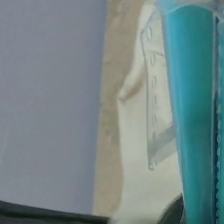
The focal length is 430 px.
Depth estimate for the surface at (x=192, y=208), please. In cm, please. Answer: Close to 9.8 cm.
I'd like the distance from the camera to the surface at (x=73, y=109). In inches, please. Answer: 26.9 in or so.
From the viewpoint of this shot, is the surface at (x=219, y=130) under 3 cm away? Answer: nope
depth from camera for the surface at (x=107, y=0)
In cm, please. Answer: It's about 72.8 cm away.
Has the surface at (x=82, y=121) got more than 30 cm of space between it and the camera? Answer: yep
